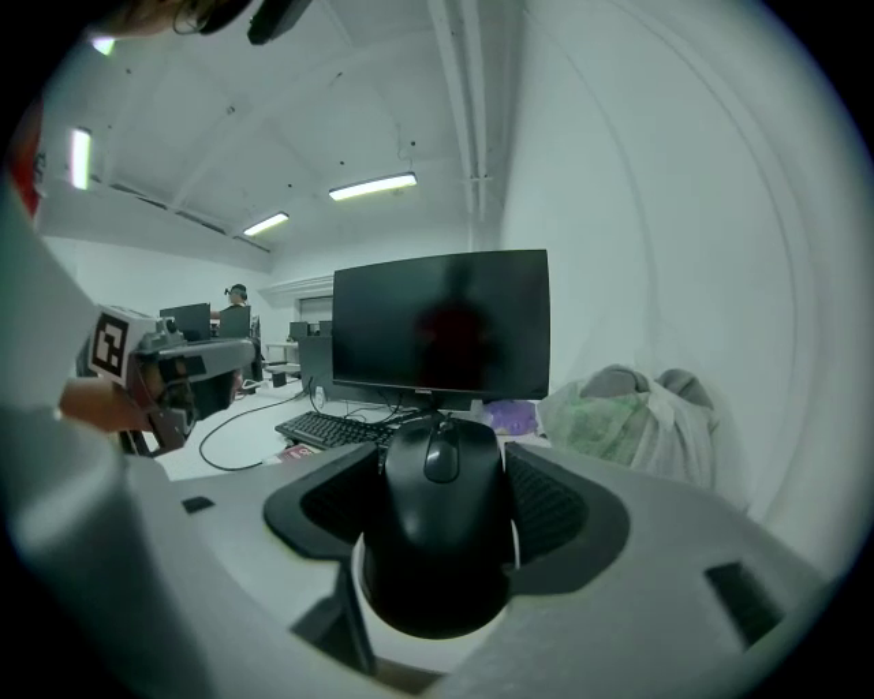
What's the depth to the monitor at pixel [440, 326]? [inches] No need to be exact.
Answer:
The monitor at pixel [440, 326] appears at a camera distance of 20 inches.
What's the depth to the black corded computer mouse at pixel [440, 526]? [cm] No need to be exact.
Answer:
Measured from the camera, the black corded computer mouse at pixel [440, 526] is 6 centimetres away.
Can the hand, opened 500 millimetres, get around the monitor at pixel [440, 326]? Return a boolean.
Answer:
true
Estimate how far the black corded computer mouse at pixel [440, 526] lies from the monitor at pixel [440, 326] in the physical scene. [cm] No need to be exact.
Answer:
The black corded computer mouse at pixel [440, 526] lies at a distance from the monitor at pixel [440, 326] of about 47 centimetres.
